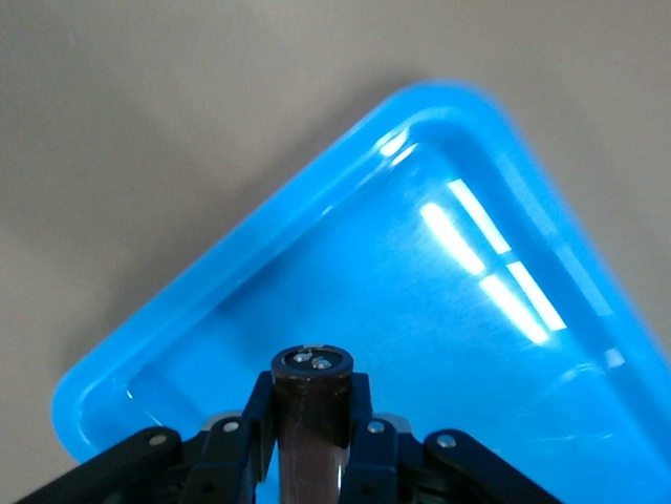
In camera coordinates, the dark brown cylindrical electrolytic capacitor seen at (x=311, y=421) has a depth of 5.1 inches.
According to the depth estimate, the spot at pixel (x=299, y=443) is 5.1 inches from the camera.
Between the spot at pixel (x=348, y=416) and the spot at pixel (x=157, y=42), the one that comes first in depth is the spot at pixel (x=348, y=416).
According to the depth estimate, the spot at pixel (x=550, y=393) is 9.1 inches from the camera.
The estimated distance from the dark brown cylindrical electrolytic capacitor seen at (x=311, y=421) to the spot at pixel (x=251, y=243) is 3.1 inches.
